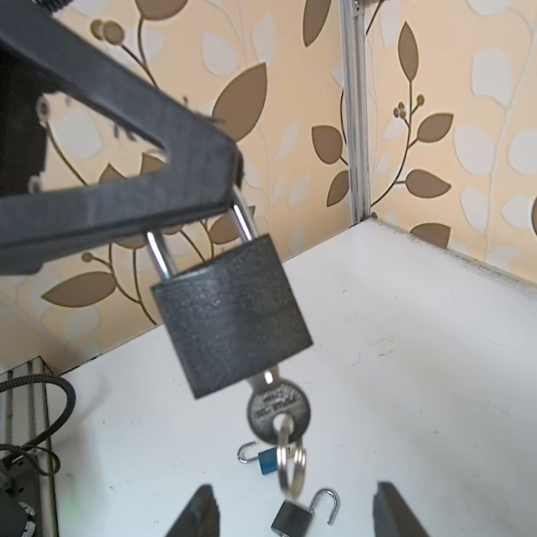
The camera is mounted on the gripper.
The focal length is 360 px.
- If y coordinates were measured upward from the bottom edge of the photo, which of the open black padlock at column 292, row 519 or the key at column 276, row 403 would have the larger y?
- the key
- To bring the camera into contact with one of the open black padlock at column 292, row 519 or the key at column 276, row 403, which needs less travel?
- the key
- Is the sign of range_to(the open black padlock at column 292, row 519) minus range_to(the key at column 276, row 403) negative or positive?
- positive
